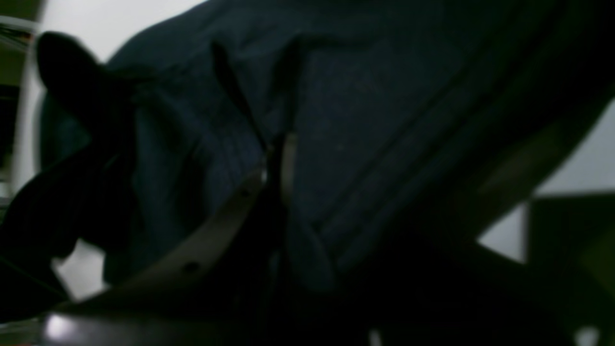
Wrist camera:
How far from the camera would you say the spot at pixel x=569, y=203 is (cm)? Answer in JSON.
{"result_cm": 7.2}
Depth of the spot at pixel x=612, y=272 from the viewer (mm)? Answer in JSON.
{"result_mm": 69}
